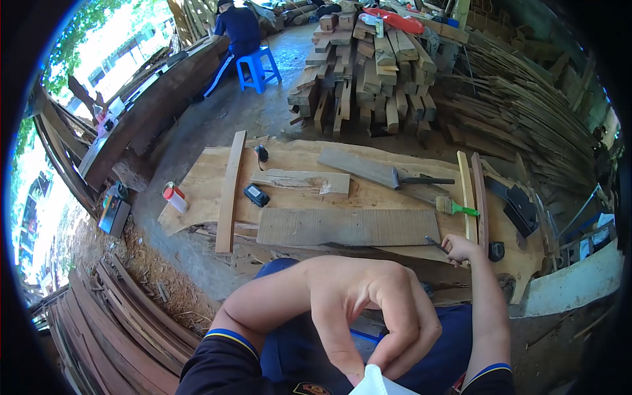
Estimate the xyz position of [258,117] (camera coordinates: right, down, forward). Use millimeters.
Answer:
(-542, -756, 1607)

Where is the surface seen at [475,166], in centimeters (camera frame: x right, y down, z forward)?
(71.8, -17.4, 71.7)

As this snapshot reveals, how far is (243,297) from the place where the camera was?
0.260 m

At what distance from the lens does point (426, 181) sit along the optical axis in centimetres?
70.5

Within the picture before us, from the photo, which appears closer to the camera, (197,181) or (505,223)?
(505,223)

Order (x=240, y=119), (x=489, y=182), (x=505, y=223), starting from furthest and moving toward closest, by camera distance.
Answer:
(x=240, y=119), (x=489, y=182), (x=505, y=223)

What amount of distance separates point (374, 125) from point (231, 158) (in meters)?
1.016

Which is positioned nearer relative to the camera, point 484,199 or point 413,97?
point 484,199

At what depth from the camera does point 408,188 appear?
0.705 m

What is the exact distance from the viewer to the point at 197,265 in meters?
1.088

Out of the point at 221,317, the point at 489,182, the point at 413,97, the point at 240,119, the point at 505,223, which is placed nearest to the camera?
the point at 221,317

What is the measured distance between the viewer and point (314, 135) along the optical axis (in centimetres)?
143.0

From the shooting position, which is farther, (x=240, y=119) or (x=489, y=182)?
(x=240, y=119)

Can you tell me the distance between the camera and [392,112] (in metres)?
1.128

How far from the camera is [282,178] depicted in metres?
0.733

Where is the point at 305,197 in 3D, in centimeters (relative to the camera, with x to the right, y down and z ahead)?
(-4.9, -2.3, 71.0)

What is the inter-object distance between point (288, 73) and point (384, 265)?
7.760ft

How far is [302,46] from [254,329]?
3287mm

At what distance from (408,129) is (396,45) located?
61.2 cm

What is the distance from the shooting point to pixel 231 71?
1599 millimetres

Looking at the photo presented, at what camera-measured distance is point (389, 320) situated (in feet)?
0.352

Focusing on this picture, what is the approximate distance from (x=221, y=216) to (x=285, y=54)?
2.642 metres

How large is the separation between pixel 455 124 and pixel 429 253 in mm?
1374
